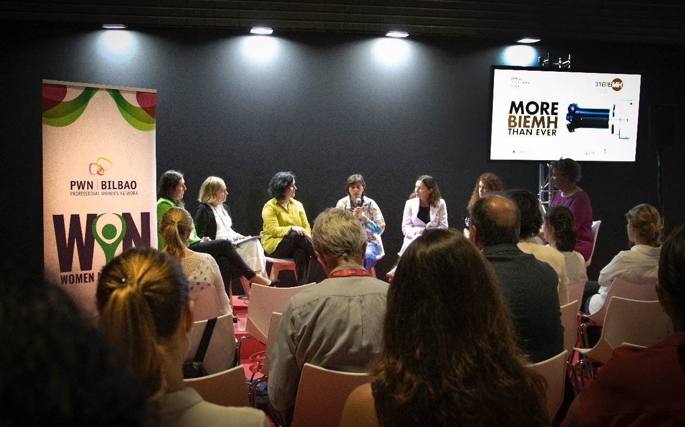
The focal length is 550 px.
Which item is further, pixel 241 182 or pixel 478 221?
pixel 241 182

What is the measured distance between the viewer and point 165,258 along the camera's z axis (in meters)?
1.34

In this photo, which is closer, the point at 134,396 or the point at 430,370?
the point at 134,396

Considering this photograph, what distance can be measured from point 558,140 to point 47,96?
210 inches

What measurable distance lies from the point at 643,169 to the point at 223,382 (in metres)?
7.56

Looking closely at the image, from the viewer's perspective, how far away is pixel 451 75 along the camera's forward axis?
716cm

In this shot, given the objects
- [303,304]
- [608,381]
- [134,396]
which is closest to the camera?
[134,396]

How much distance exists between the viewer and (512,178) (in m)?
7.41

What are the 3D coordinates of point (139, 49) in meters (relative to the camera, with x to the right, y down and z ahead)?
(-2.36, -1.90, 6.34)

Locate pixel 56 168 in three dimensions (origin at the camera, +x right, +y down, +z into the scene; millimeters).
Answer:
(-2000, -315, 3826)

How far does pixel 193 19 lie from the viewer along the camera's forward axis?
6.24 metres

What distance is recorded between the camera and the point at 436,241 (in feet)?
4.22

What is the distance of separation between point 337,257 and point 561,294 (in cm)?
138

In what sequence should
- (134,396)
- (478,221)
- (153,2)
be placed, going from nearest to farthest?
(134,396), (478,221), (153,2)

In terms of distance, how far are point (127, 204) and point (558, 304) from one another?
3.13 metres

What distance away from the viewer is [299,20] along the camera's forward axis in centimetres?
645

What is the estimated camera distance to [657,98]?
7703 millimetres

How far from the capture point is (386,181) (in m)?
7.12

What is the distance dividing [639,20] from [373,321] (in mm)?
6908

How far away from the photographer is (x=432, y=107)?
7.15 meters

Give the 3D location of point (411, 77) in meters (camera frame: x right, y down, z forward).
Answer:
(0.90, -1.75, 7.07)

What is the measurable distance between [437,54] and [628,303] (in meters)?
4.88

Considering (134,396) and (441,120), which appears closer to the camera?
(134,396)
